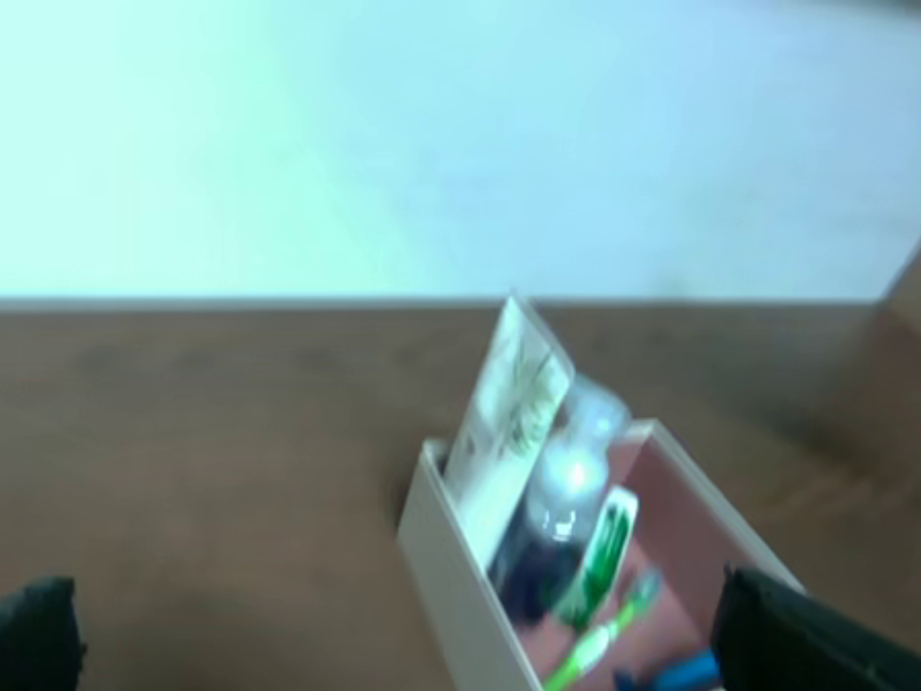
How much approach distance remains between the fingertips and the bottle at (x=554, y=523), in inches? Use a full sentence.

In the gripper's forward direction, the gap from the tips to the bottle at (x=554, y=523) measures 9.4 in.

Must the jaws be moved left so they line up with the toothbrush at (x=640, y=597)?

no

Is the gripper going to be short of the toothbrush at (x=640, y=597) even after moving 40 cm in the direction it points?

no

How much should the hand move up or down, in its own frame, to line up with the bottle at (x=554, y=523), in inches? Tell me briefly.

It's 7.0 in down.

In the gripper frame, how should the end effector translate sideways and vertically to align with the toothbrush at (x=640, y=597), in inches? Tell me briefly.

You'd move 7.0 in right and 10.8 in down.

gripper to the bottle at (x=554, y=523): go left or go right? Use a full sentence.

To bring the tool in line with the bottle at (x=554, y=523), nudge it right.

